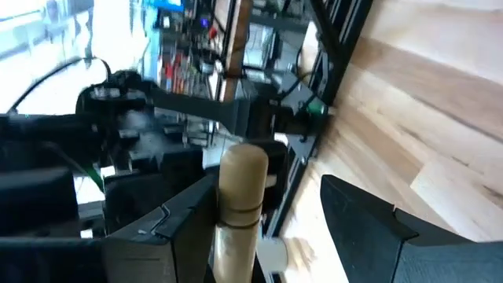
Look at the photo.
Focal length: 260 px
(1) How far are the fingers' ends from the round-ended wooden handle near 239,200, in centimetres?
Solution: 2.3
